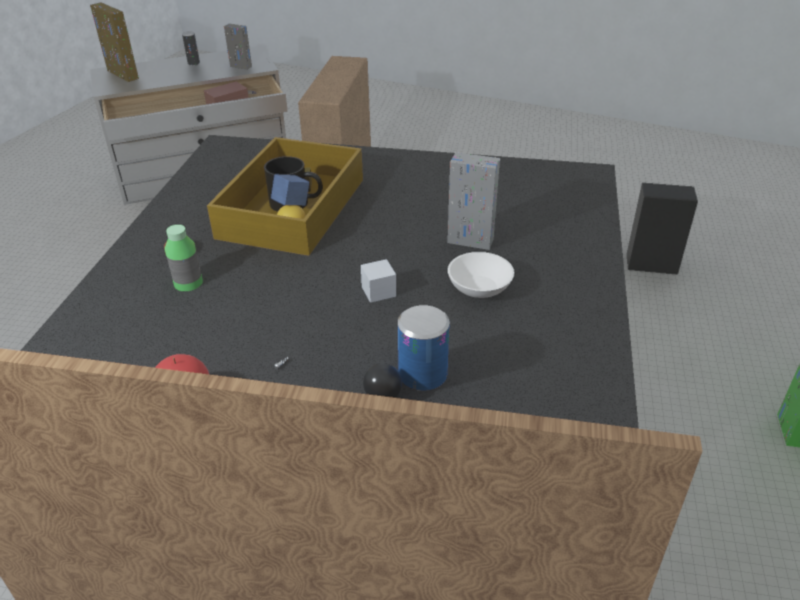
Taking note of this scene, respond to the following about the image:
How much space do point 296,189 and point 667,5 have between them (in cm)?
277.0

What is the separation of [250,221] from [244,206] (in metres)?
0.15

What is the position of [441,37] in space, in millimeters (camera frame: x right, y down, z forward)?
(226, -1429, 3993)

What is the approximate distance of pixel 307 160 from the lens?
5.254 ft

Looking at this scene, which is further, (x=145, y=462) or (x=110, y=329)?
(x=110, y=329)

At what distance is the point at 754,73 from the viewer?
345.1cm

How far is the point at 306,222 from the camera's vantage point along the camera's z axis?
133.1cm

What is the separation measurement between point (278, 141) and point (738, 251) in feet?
6.71

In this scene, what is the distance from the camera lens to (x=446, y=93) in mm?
4126

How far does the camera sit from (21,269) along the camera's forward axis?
2.84 metres

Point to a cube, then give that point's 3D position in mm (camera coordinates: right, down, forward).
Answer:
[290,190], at (-206, -206, 1381)

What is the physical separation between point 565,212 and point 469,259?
0.956 feet

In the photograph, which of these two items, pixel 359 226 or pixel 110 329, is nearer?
pixel 110 329

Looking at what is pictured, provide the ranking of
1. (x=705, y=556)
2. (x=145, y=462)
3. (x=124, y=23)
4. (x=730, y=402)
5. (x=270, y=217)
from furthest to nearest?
(x=124, y=23) → (x=730, y=402) → (x=705, y=556) → (x=270, y=217) → (x=145, y=462)

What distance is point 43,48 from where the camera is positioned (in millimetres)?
3783

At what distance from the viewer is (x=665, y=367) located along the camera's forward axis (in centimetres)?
236.6

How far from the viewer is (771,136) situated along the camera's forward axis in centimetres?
358.0

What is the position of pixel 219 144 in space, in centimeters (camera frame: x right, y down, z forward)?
(-42.8, -36.9, 174.0)

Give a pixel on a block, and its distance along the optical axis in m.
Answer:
[378,280], 1.237 m
